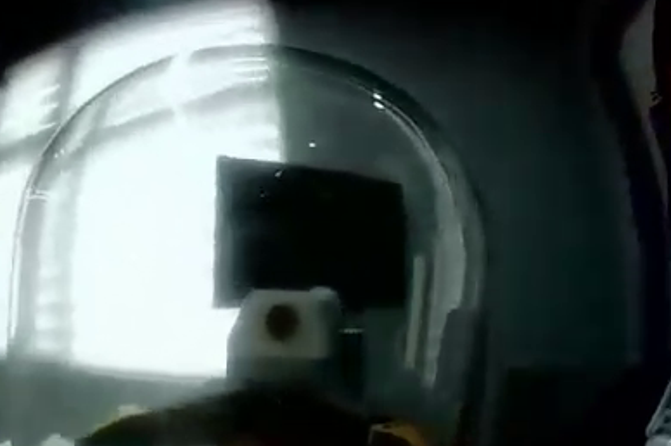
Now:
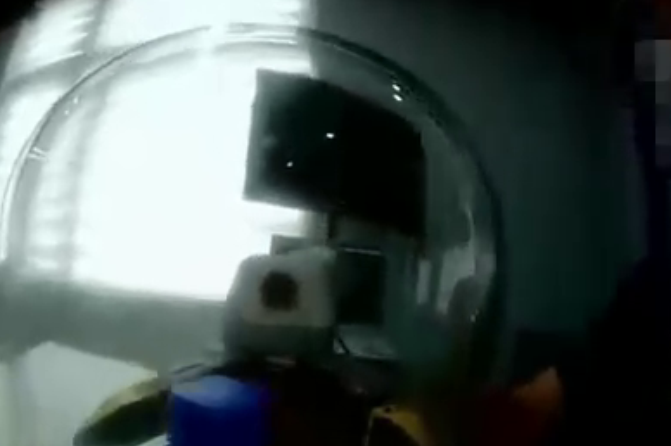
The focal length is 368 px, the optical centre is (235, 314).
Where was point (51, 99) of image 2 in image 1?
[28, 171]
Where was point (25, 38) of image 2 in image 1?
out of view
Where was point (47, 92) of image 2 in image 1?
[24, 166]
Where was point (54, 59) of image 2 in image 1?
[28, 132]
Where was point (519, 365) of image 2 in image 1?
[510, 412]
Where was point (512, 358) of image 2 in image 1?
[503, 407]
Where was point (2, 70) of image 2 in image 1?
out of view
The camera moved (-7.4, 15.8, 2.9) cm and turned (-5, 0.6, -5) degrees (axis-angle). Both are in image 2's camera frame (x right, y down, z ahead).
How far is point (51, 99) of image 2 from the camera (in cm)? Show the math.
In image 1: (28, 171)
Lens distortion: too large to triangulate
Depth ≈ 150.8 cm
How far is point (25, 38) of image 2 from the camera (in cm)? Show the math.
In image 1: out of view, so can't triangulate
Depth ≈ 157.5 cm
